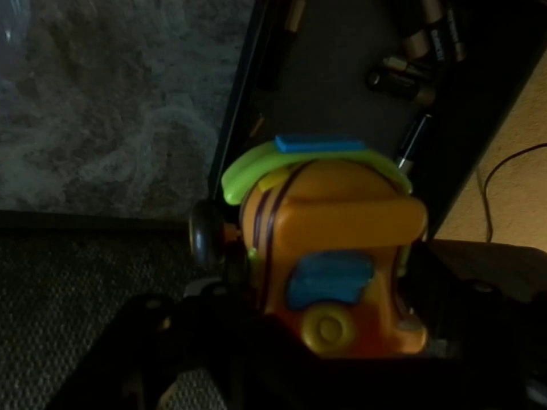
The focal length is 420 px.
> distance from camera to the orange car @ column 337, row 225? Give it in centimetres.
Around 14.1 cm.
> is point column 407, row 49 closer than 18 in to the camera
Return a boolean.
true
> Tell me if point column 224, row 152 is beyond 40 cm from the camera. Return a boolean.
false
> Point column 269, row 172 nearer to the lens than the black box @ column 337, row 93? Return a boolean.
true
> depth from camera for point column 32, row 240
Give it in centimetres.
Maybe 22.4 cm.
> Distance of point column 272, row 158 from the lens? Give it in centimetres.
I'd say 15.0 cm.
